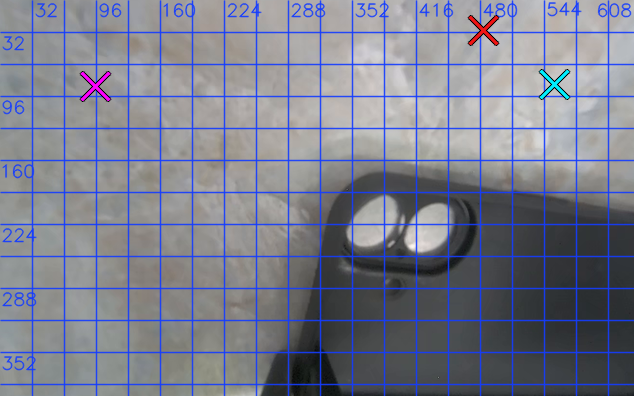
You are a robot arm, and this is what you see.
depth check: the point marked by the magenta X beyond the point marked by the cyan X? No.
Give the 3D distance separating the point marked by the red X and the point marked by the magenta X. 3.6 in.
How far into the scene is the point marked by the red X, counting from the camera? 3.2 in.
